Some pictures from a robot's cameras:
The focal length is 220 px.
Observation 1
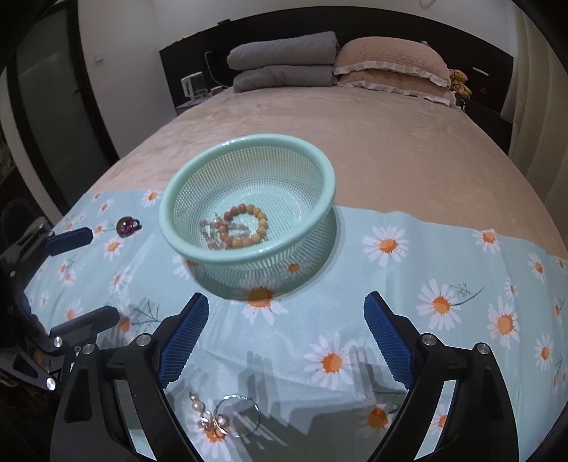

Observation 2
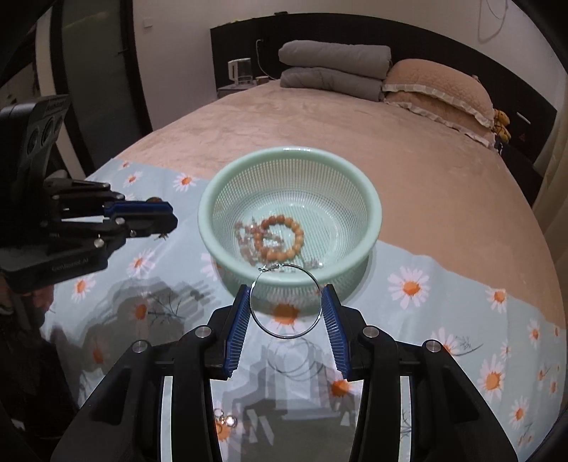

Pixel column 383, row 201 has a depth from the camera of 0.352 m.
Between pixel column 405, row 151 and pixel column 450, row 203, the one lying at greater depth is pixel column 405, row 151.
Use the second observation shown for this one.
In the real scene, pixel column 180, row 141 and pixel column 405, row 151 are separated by 0.649 m, point to point.
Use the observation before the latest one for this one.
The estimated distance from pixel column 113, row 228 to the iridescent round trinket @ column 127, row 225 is 0.065 m.
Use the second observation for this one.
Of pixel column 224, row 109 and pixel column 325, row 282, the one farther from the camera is pixel column 224, row 109.
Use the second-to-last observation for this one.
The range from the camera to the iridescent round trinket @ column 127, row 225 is 0.325 m.
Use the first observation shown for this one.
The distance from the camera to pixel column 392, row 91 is 0.852 m.
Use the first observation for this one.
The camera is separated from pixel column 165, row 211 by 0.226 m.
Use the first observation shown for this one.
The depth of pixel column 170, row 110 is 1.731 m.
